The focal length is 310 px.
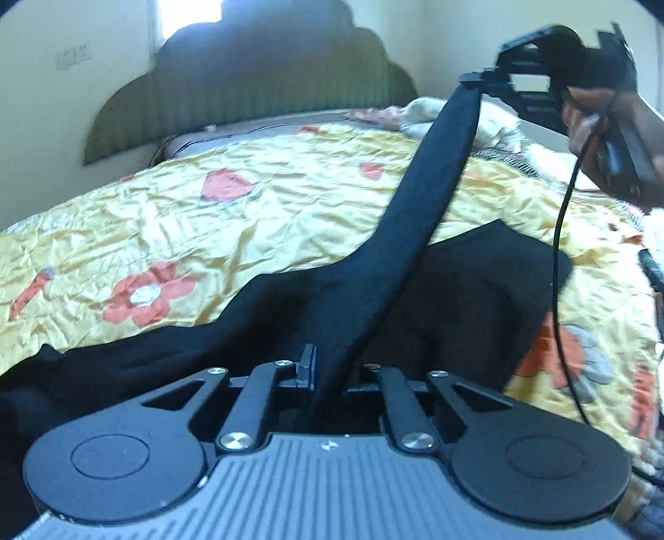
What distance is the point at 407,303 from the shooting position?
0.243m

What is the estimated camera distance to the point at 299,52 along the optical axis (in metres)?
1.313

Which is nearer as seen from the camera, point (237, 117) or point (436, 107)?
point (436, 107)

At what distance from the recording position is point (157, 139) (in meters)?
1.154

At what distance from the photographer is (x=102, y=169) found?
3.501 feet

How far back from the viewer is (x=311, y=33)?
128.4 centimetres

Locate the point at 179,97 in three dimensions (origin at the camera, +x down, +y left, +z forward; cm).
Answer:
(-82.5, 67.9, 111.4)

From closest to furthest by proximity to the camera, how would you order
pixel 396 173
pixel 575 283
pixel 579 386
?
1. pixel 579 386
2. pixel 575 283
3. pixel 396 173

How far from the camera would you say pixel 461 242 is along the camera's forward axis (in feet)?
1.056

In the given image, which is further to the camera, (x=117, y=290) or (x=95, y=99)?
(x=95, y=99)

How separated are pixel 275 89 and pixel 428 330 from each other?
1.562 meters

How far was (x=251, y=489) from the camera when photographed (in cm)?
4.7

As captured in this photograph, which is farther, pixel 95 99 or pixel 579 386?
pixel 95 99

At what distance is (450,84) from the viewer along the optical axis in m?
1.751

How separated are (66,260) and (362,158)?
0.560 m

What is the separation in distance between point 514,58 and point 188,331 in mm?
358

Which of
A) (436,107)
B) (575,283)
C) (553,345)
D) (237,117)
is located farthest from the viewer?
(237,117)

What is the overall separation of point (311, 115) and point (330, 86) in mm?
228

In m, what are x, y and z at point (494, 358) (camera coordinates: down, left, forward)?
(0.057, -0.121, 0.196)

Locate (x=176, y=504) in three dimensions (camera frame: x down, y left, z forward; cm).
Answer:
(4.1, 2.8, 4.0)

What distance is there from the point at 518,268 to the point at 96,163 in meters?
1.551

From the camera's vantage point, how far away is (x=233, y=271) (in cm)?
29.2

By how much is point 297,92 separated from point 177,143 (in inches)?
29.11
